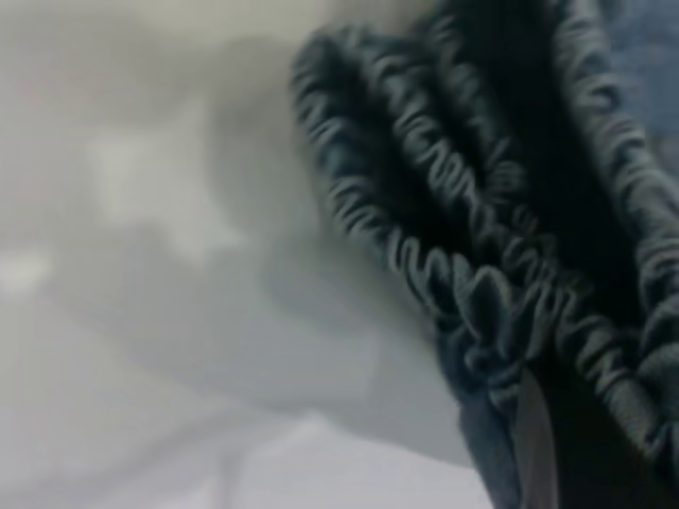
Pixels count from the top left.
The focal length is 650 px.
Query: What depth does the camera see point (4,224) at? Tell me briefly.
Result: It's 121 millimetres away.
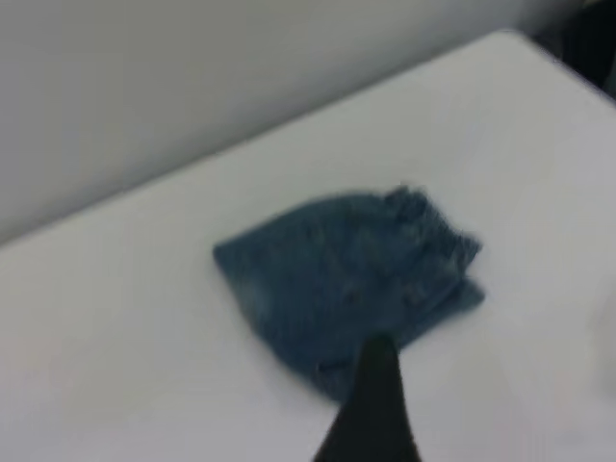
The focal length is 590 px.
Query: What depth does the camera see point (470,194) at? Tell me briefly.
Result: It's 705 millimetres away.
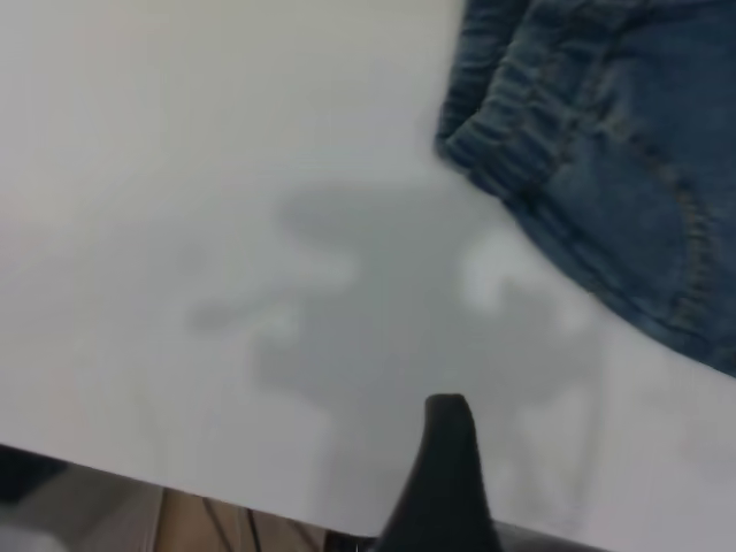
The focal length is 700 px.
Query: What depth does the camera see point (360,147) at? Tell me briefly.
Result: It's 309 millimetres away.
